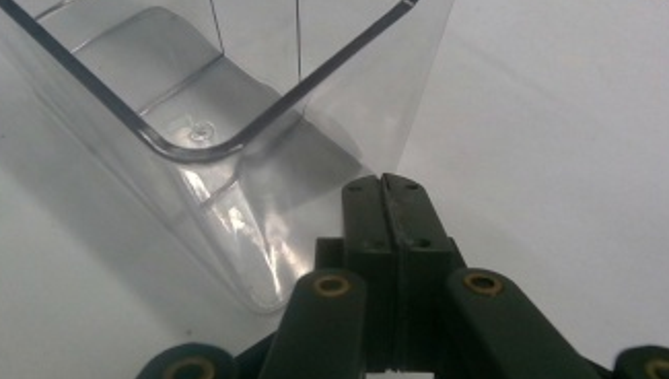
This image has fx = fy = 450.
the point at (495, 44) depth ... 18.2 centimeters
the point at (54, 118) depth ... 15.6 centimeters
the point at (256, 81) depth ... 17.0 centimeters
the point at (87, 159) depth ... 14.9 centimeters
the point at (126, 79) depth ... 16.6 centimeters
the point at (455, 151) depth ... 15.7 centimeters
